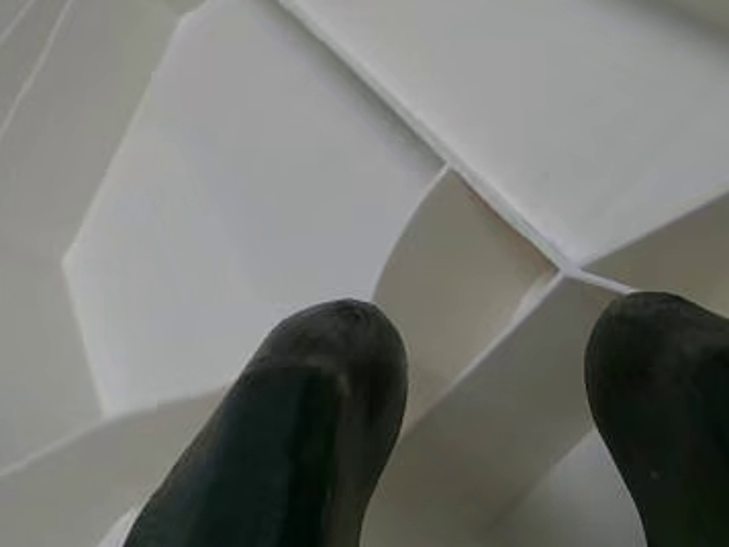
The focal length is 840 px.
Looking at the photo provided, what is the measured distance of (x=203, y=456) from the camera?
0.223 feet

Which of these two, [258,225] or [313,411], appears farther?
[258,225]

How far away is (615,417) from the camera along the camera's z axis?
0.281 ft

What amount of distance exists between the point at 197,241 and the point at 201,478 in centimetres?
13.5

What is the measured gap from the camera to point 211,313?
18.3 cm

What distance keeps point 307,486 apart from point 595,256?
0.073m

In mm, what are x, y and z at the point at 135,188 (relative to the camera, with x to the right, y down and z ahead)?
(-60, -22, 225)

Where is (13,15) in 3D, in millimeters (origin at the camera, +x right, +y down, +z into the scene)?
(-102, -76, 249)

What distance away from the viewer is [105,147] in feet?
0.792

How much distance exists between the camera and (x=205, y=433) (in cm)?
7.3

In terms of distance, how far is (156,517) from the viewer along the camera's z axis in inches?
2.60

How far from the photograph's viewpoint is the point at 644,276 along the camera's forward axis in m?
0.118

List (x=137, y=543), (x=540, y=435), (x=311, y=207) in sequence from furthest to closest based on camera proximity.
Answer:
(x=311, y=207) → (x=540, y=435) → (x=137, y=543)

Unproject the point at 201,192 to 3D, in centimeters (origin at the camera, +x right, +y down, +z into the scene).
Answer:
(-3.9, -1.9, 20.4)

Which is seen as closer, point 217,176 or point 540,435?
point 540,435

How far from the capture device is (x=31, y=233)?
0.752 ft

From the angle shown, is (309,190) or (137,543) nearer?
(137,543)

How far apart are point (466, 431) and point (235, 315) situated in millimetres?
74

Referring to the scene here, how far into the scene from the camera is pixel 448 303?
0.441 feet

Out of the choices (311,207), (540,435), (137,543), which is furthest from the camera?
(311,207)

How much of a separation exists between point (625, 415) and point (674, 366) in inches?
0.42

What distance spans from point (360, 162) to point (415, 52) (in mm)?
27

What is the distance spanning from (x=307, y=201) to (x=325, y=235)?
0.041ft
